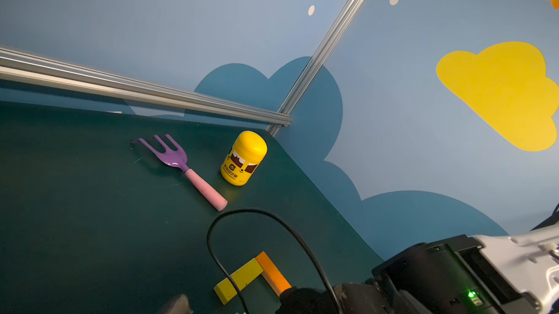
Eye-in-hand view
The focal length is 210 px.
Q1. how far forward must the claw go to be level with the orange block seen at x=273, y=276
A1. 19.2 cm.

Q2. how far forward must the claw go to be level with the pink handle
A2. 27.9 cm.

Q3. how far forward must the claw go to be level with the yellow block seen at x=250, y=270
A3. 18.3 cm.

Q4. For the pink handle, what's the left/right correction for the gripper?
A4. Roughly 16.1 cm to the left for the pink handle.

